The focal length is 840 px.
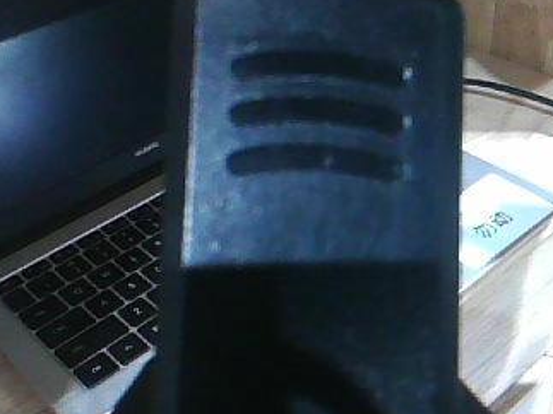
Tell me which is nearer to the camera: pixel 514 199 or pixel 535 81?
pixel 514 199

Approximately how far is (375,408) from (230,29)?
0.043m

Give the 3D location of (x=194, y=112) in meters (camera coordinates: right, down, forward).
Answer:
(-0.009, -0.010, 0.091)

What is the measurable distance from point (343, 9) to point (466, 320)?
402 millimetres

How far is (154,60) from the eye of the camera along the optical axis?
0.565m

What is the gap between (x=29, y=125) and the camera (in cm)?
51.8

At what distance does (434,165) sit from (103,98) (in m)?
0.474

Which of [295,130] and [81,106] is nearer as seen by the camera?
[295,130]

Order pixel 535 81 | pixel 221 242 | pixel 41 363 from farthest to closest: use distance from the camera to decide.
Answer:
1. pixel 535 81
2. pixel 41 363
3. pixel 221 242

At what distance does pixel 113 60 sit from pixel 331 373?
1.589ft

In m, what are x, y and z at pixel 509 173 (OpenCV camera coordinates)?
(0.148, -0.021, 0.534)

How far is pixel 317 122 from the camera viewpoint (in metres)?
0.092

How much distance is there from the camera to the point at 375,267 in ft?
0.299

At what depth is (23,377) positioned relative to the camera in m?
0.436

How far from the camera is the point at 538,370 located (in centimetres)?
60.5

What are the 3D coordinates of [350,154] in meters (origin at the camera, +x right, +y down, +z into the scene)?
(0.008, -0.006, 0.092)

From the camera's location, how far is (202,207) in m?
0.090

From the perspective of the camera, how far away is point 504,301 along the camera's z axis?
501mm

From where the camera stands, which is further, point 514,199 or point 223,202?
point 514,199

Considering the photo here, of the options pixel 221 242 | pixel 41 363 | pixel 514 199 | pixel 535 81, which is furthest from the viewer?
pixel 535 81

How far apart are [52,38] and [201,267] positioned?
18.24 inches

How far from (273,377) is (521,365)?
1.701ft

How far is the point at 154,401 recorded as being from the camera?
0.294ft
